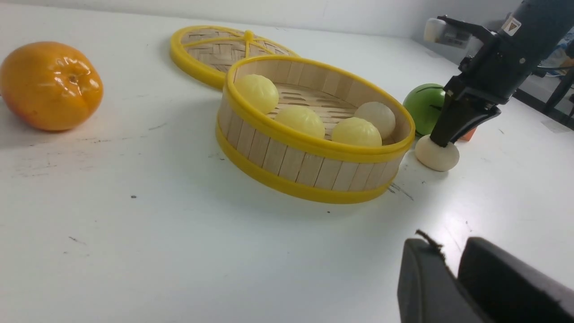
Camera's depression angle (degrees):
32
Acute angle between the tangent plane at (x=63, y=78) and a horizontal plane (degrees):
49
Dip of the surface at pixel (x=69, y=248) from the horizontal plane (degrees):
0
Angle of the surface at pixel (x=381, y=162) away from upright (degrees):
3
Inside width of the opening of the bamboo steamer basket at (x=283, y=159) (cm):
20.7
